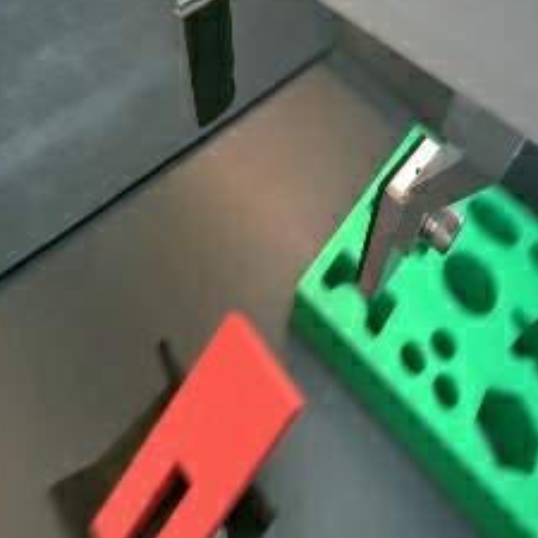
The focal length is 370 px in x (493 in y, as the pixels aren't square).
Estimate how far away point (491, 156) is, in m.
0.090
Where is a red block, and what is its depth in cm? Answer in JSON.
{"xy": [235, 405], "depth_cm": 23.2}
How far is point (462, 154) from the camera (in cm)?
9.5
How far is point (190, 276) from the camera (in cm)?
38.0
